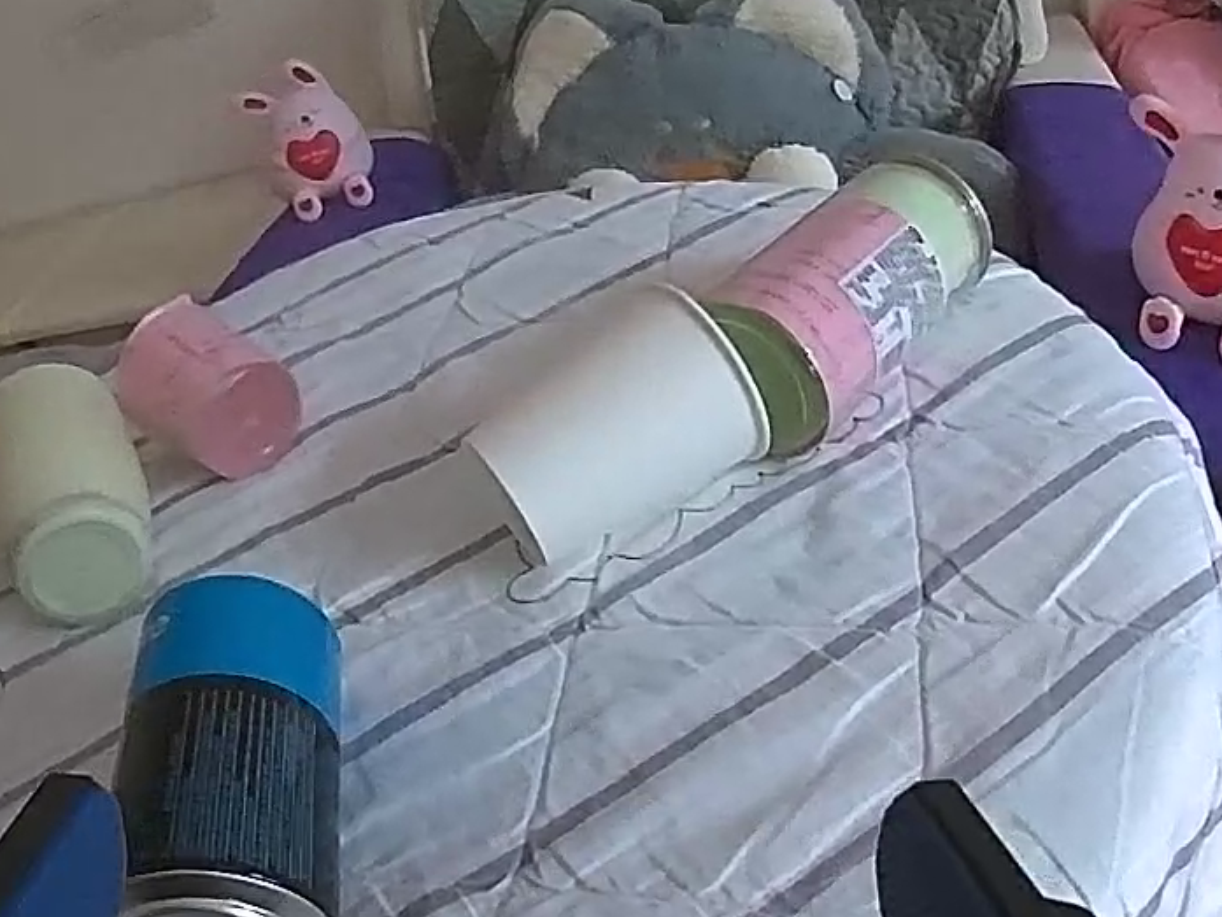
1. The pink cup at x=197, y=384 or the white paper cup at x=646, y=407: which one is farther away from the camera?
the pink cup
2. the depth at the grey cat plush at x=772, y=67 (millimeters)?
947 millimeters
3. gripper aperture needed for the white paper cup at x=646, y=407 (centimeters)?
6.3 centimeters
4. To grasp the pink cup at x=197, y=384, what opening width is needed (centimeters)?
5.6 centimeters
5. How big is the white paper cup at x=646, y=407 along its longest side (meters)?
0.089 meters
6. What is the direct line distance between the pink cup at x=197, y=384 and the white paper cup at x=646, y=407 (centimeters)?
20.0 centimeters
